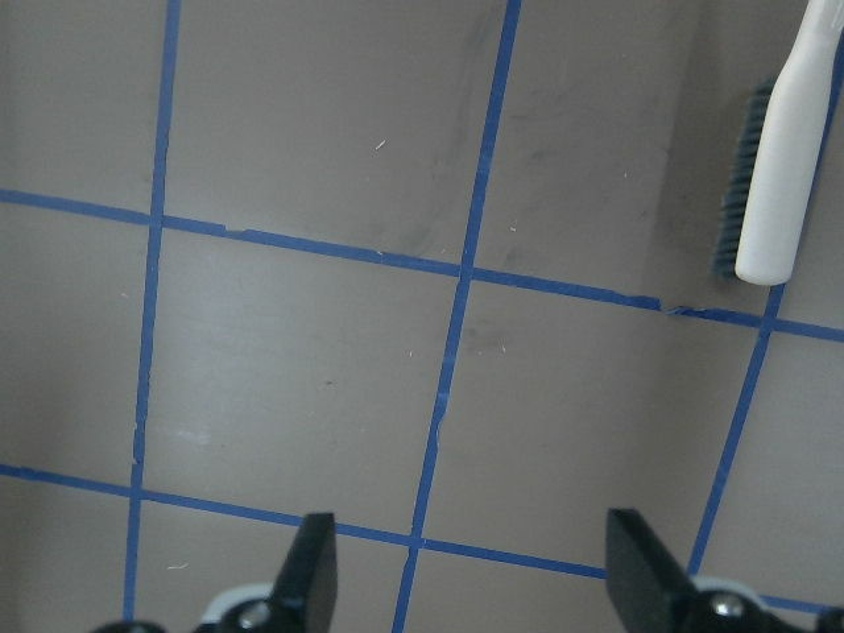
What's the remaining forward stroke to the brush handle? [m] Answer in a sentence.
In the gripper's forward direction, the gap from the tips to the brush handle measures 0.242 m.

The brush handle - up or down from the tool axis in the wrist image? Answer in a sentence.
Going by the hand-eye camera, the hand must shift toward the brush handle up.

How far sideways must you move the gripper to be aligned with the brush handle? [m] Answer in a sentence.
I need to move sideways to line up with the brush handle, and the move is 0.218 m right.

